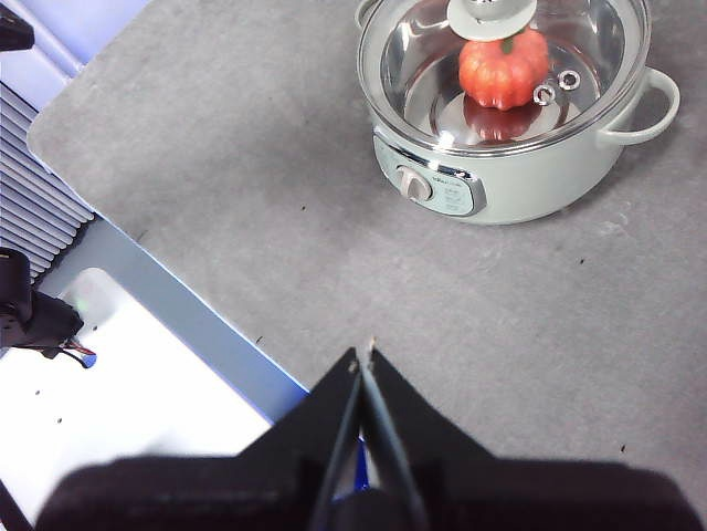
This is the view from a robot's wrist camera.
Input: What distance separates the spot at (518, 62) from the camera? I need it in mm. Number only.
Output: 455
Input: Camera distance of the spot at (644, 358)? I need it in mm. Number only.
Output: 427
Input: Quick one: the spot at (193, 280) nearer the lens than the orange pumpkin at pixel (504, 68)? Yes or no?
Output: No.
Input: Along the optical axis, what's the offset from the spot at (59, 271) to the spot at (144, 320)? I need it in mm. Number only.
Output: -1040
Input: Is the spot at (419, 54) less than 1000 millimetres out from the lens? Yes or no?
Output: Yes.
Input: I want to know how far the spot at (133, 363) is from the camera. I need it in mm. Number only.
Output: 552
